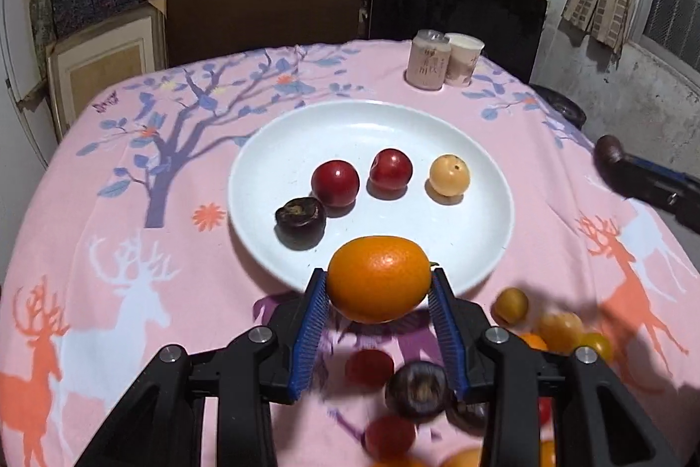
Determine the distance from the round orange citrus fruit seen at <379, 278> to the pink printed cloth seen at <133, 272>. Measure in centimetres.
Roughly 23.3 centimetres in a straight line.
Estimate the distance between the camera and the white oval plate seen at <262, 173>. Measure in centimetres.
Depth: 27.2 centimetres.
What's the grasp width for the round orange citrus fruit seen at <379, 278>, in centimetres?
Looks like 3.9 centimetres.
